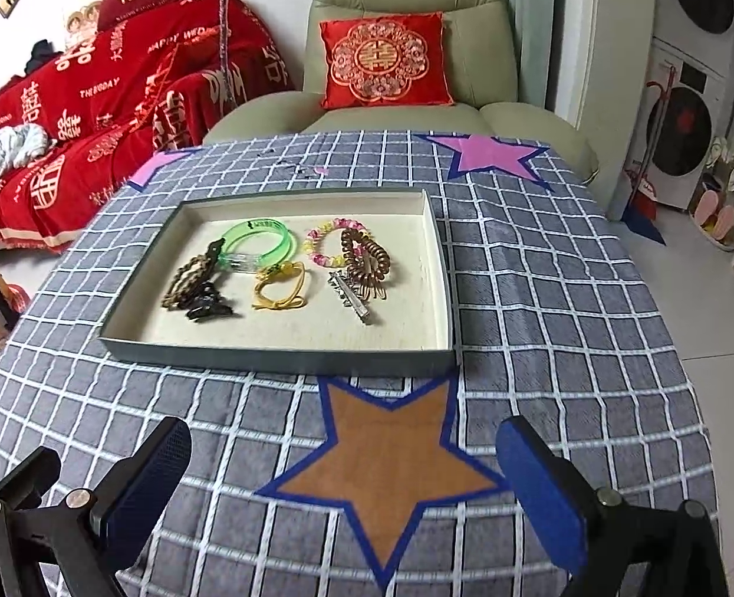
measured depth of the shallow grey tray at pixel column 282, row 354:
24 cm
Euclidean the orange star at pixel column 391, row 461–the red cushion at pixel column 385, row 62:
111 cm
sensor-to-red cushion at pixel column 385, row 62 distance:
95 cm
estimated depth of point column 101, row 492:
6 cm
the orange star at pixel column 391, row 461 observed depth:
22 cm
camera range to point column 292, row 22:
136 cm
point column 41, row 199 depth from viewpoint:
103 cm
